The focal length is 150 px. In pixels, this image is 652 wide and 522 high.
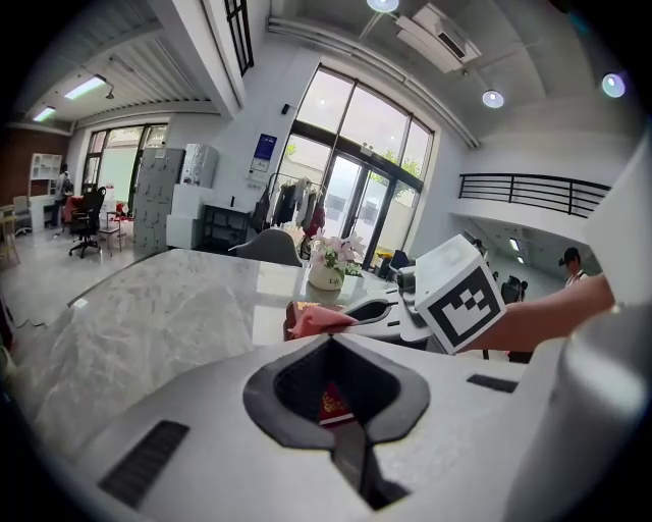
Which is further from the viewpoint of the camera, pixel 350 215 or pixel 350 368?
pixel 350 215

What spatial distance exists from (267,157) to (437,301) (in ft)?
10.32

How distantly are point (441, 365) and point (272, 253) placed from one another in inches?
44.63

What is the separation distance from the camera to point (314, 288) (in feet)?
1.64

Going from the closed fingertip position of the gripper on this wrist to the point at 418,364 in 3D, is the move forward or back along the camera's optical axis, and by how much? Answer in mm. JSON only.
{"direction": "back", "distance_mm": 55}

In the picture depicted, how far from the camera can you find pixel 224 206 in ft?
7.38

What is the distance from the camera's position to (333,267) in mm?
472

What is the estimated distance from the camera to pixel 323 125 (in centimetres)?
263.2

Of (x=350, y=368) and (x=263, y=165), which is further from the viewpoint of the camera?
(x=263, y=165)

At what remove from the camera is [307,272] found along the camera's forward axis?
60.9 cm

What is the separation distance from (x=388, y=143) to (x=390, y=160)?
17.68 inches

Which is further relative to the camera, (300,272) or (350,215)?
(350,215)

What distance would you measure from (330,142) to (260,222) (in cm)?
220.9

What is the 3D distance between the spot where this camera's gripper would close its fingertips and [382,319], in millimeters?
68

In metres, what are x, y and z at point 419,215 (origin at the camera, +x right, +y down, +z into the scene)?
(2.434, -1.172, 3.660)

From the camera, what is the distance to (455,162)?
3427mm

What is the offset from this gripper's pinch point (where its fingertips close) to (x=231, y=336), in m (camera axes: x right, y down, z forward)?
(-0.169, 0.077, 0.110)

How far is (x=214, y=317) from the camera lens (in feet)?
0.80

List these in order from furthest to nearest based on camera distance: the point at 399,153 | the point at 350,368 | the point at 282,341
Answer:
the point at 399,153 → the point at 282,341 → the point at 350,368

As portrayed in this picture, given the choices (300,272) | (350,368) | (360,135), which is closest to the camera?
(350,368)

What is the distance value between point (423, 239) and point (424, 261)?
446.3cm

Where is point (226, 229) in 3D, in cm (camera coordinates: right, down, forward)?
(-176.2, -52.3, 239.6)

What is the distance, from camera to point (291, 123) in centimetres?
227.6

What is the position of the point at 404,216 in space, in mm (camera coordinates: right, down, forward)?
(2094, -1166, 3832)

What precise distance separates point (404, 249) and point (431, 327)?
4372 millimetres

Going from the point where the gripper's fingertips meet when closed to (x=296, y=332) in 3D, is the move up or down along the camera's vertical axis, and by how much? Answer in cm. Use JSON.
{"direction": "down", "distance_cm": 4.7}

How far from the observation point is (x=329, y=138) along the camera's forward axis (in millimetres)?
2730
